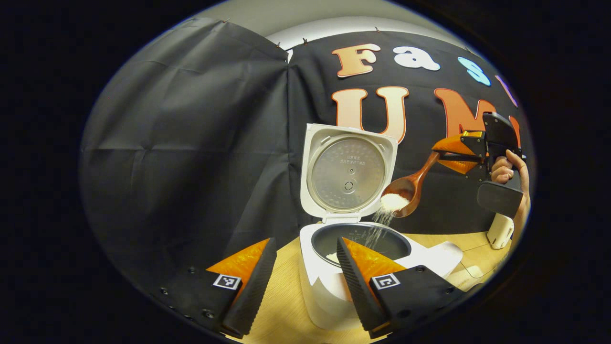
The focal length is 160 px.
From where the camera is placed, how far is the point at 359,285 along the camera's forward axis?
66 millimetres

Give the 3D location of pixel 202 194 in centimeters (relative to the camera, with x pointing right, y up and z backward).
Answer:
(-38.7, -8.0, -47.8)

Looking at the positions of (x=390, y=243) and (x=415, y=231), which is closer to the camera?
(x=390, y=243)

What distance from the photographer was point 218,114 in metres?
0.474

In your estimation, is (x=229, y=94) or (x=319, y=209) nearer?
(x=319, y=209)

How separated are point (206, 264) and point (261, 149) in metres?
0.677

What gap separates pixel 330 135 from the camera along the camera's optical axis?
32.6 centimetres

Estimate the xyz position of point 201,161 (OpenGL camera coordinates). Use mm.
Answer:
(-371, 59, -453)

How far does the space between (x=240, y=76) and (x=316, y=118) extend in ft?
1.539

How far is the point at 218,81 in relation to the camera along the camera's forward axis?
0.444 m

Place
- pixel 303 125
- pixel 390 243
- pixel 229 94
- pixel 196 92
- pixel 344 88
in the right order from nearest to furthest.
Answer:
pixel 390 243
pixel 196 92
pixel 229 94
pixel 344 88
pixel 303 125

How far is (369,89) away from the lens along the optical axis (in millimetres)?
533

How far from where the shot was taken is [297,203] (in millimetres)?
773

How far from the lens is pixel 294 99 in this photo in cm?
78.4

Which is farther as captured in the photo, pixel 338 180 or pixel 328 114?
pixel 328 114

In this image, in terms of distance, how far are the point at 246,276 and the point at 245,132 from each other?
0.634 meters

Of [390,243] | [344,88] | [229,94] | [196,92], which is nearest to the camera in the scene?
[390,243]

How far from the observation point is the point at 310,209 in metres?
0.367

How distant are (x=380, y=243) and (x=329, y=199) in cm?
18.9

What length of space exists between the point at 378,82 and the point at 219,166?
77.8 cm

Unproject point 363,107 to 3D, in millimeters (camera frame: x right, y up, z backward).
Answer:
(247, 335, -565)

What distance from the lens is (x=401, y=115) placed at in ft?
1.538
